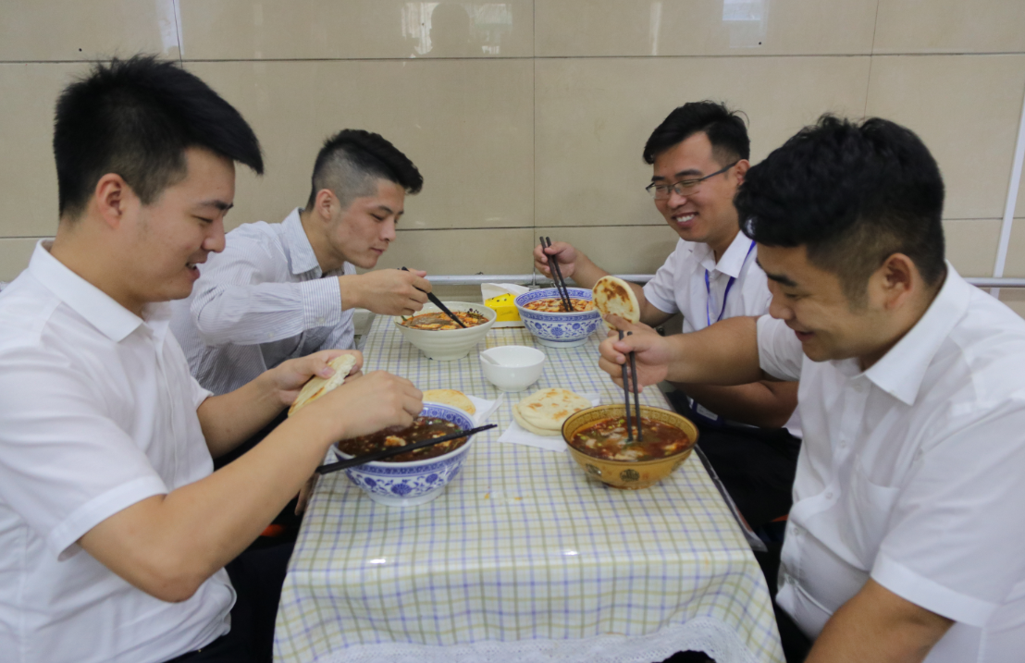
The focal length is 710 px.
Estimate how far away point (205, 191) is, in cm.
91.3
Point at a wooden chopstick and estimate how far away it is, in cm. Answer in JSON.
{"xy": [399, 450], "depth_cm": 89.9}
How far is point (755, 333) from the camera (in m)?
1.201
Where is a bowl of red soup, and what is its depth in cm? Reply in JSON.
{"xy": [413, 464], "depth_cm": 85.8}
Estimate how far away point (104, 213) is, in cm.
84.8
